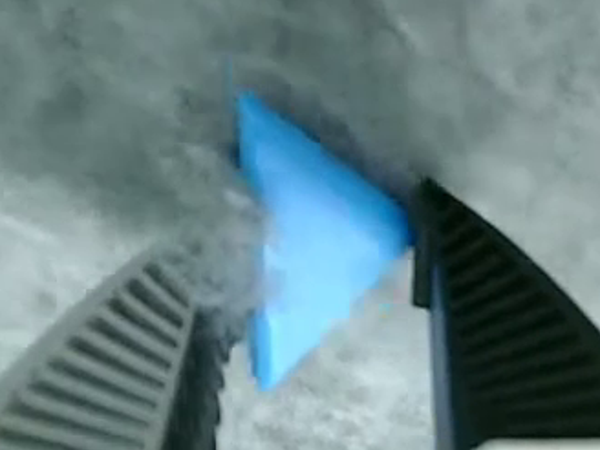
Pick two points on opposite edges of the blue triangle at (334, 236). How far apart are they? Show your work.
Physical size: about 1.9 cm
Edges: (262, 240), (408, 232)
Apparent size = sqrt((408 - 262)^2 + (240 - 232)^2) = 146 px
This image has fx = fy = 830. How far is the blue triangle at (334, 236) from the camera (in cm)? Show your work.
Depth = focal length * physical size / apparent size = 830 * 1.9 / 146 = 10.8 cm
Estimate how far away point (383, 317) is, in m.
0.13
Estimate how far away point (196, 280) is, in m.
0.10
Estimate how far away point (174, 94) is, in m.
0.10
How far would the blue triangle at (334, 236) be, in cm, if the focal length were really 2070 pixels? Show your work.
Depth = focal length * physical size / apparent size = 2070 * 1.9 / 146 = 26.9 cm
